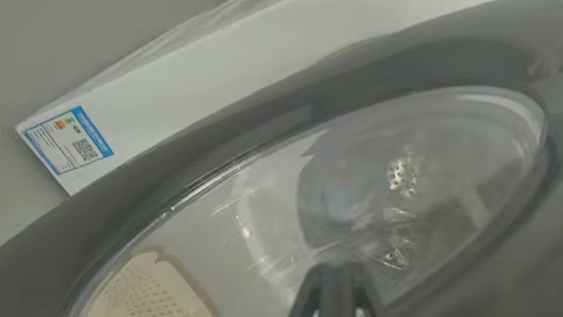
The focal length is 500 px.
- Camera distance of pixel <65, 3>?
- Roughly 84.6 cm
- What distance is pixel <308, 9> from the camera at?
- Roughly 48.1 cm
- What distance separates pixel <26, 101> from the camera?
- Roughly 72.1 cm
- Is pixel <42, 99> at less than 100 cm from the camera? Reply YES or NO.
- YES
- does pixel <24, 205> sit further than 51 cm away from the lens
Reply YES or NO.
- YES
